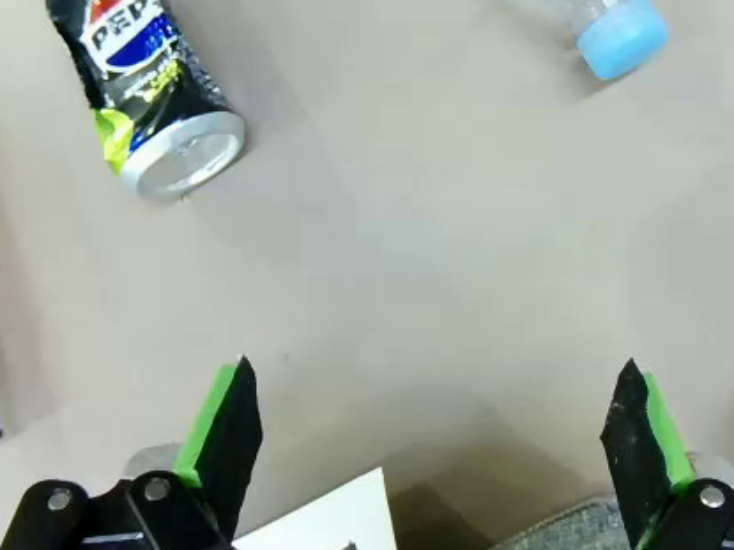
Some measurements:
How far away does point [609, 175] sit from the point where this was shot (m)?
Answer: 0.229 meters.
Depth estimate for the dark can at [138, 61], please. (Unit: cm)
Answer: 21.8 centimeters.
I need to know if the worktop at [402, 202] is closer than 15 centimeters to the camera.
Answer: No.
